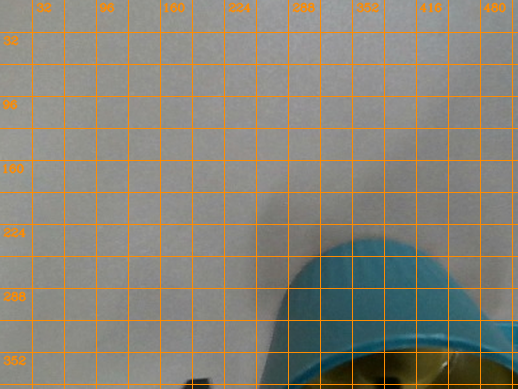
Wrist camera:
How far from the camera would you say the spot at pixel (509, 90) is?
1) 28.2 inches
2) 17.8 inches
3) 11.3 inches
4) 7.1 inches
4
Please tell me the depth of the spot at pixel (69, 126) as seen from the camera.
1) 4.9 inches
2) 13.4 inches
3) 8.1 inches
3
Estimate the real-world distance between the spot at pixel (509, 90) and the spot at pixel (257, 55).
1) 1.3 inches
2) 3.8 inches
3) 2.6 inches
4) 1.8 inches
2
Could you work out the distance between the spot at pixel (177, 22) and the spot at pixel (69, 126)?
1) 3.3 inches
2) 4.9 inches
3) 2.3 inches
3
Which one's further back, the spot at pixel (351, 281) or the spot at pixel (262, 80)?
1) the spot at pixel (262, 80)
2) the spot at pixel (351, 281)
1
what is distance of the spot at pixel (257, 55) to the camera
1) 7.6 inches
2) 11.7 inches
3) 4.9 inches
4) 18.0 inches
1
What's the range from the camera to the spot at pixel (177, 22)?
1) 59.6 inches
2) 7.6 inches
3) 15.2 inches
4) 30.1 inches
2
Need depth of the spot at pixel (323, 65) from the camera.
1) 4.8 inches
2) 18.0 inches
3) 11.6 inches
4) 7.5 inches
4
